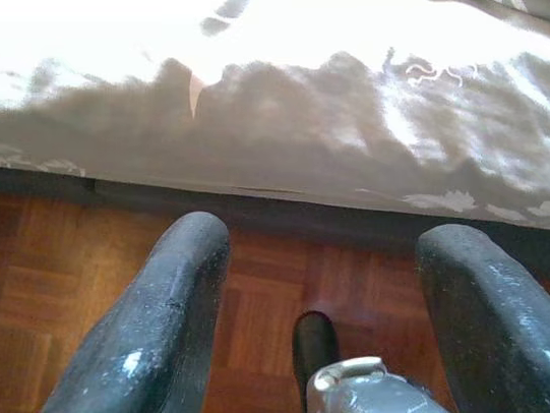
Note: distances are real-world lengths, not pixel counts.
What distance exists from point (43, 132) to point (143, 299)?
298 mm

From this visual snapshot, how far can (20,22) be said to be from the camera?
0.268 metres

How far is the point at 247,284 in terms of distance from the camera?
2.262ft

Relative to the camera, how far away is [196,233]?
8.6cm

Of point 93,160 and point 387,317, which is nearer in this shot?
point 93,160

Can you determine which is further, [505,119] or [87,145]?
[87,145]

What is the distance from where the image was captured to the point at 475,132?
251mm

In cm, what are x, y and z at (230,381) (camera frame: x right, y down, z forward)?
(-7.4, 29.3, 67.2)

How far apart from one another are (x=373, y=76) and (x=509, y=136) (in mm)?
95

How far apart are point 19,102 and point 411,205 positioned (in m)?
0.296

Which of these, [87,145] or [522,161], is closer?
[522,161]

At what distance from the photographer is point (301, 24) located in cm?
23.9

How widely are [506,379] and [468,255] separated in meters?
0.025

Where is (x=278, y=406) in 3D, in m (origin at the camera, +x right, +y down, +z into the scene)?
(0.005, 0.329, 0.656)

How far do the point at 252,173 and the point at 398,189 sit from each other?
11.4cm

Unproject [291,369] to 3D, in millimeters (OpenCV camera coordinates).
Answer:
(27, 271, 664)

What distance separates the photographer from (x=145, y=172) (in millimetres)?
349

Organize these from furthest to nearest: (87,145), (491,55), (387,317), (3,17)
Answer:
(387,317) > (87,145) > (3,17) > (491,55)

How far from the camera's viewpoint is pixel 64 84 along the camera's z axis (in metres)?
0.271

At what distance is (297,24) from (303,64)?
0.023 meters

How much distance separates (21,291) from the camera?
70.7 centimetres

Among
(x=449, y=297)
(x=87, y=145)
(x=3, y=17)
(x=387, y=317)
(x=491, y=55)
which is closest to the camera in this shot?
(x=449, y=297)

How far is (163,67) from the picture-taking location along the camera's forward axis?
9.97 inches
